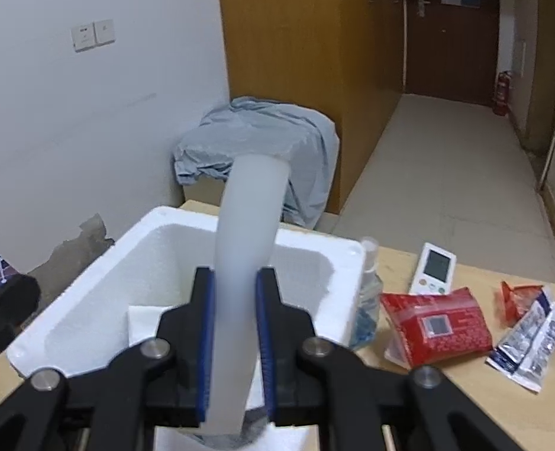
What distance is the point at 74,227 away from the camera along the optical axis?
1.101 meters

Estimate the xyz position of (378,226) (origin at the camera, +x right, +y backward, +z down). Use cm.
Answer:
(51.1, -178.9, 1.2)

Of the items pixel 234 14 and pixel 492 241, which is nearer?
pixel 234 14

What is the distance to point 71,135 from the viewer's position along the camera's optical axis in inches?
39.17

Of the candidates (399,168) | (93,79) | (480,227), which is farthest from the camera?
(399,168)

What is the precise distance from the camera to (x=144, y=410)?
0.063 metres

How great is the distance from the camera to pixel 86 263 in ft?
3.862

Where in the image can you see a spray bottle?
[367, 291]

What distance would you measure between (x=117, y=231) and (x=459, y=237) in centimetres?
158.1

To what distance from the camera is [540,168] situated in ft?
7.099

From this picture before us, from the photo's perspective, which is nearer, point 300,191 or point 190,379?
point 190,379

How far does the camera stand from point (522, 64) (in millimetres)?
2492

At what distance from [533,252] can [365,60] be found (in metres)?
1.371

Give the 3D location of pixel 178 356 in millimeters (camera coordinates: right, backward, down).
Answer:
(-23, -80, 32)

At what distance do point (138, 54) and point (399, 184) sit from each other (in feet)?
5.320

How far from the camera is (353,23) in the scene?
4.886 feet

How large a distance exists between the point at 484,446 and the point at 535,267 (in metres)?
1.848

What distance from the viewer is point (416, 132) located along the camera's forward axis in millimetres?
2754
